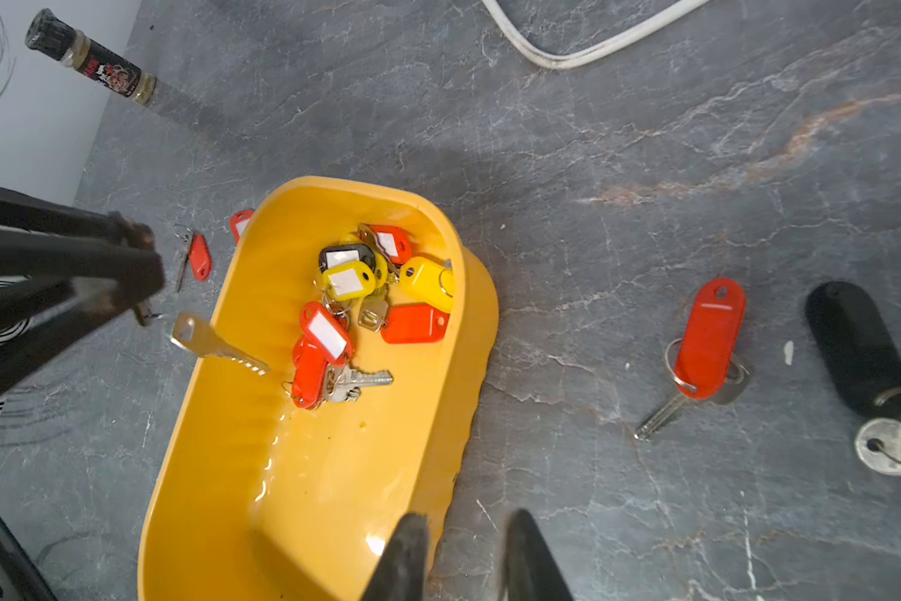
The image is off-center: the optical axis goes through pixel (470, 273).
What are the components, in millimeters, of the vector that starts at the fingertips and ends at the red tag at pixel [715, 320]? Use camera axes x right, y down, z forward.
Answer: (103, -31, 87)
